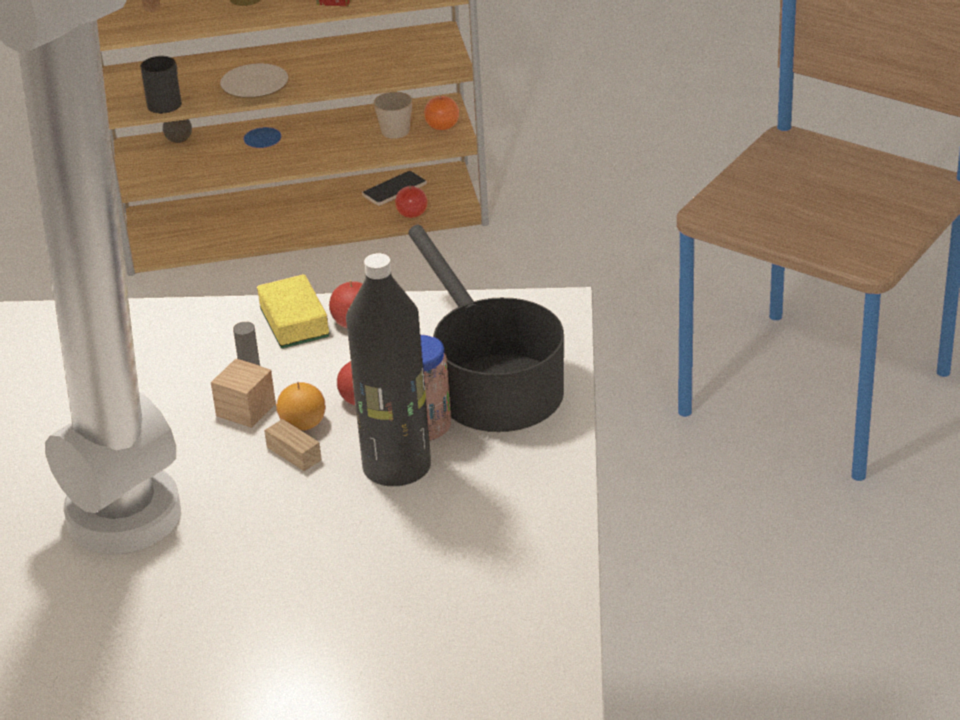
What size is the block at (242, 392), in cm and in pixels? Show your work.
True span ≈ 9.2 cm
Opposite edges: (210, 382), (275, 403)
Span in the image = √((275 - 210)² + (403 - 382)²) = 68 px
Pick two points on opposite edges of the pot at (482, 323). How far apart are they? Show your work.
True span ≈ 15.4 cm
Opposite edges: (433, 335), (546, 309)
Span in the image = √((546 - 433)² + (335 - 309)²) = 116 px
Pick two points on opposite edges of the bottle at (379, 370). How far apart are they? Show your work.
True span ≈ 8.6 cm
Opposite edges: (352, 373), (423, 366)
Span in the image = √((423 - 352)² + (373 - 366)²) = 71 px
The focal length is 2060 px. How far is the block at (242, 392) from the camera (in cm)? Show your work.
Distance from the camera = focal length · true span / span in the image = 2060 · 9.2 / 68 = 278.7 cm
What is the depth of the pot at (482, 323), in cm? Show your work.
Distance from the camera = focal length · true span / span in the image = 2060 · 15.4 / 116 = 273.5 cm
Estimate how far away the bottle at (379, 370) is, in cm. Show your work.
Distance from the camera = focal length · true span / span in the image = 2060 · 8.6 / 71 = 249.5 cm
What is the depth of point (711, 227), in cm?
378.9
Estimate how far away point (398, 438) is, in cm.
252.6
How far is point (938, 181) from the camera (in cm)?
387.6
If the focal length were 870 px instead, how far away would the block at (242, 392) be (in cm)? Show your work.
Distance from the camera = focal length · true span / span in the image = 870 · 9.2 / 68 = 117.7 cm
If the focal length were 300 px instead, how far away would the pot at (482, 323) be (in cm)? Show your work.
Distance from the camera = focal length · true span / span in the image = 300 · 15.4 / 116 = 39.8 cm
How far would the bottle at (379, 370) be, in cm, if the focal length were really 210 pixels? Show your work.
Distance from the camera = focal length · true span / span in the image = 210 · 8.6 / 71 = 25.4 cm
